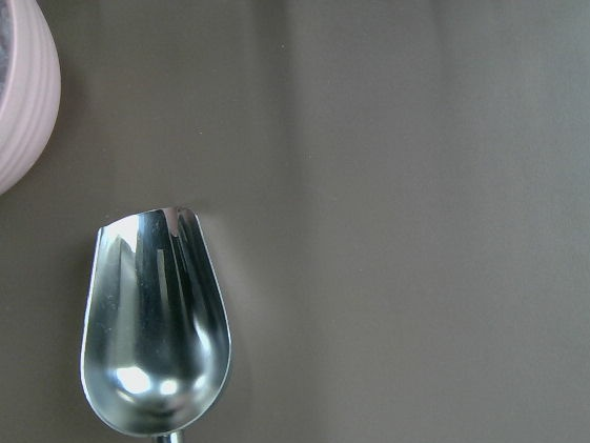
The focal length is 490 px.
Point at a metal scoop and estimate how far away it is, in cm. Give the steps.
Pixel: (155, 344)
Opposite edges: (81, 356), (229, 356)
Apparent size = 229 - 81 = 148 px
True size ≈ 9.6 cm
Distance = focal length * true size / apparent size = 490 * 9.6 / 148 = 31.8 cm
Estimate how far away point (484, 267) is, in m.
0.328
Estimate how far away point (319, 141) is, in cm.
33.8
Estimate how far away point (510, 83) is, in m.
0.330
